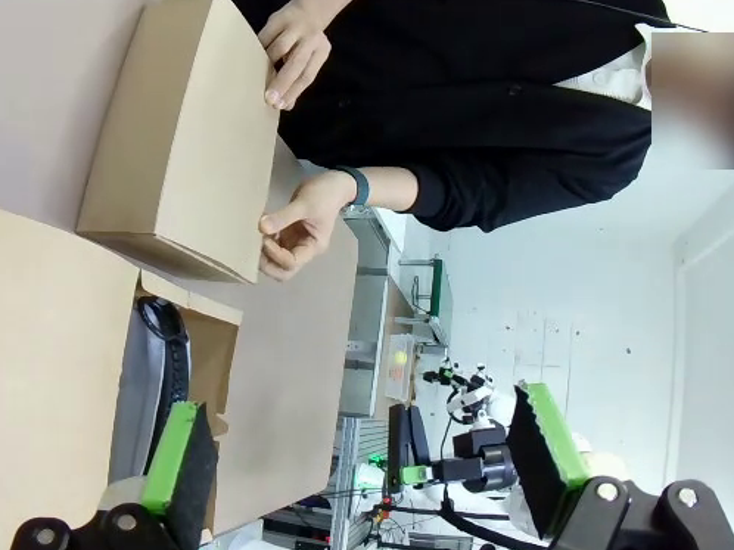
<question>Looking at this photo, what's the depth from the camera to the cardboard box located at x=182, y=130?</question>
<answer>The depth is 39.7 cm.</answer>
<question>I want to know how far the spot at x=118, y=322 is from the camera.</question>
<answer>34.7 cm.</answer>
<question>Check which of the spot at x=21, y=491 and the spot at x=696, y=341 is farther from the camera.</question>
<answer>I'd go with the spot at x=696, y=341.</answer>
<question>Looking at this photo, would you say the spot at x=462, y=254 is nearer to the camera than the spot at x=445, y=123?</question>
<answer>No</answer>
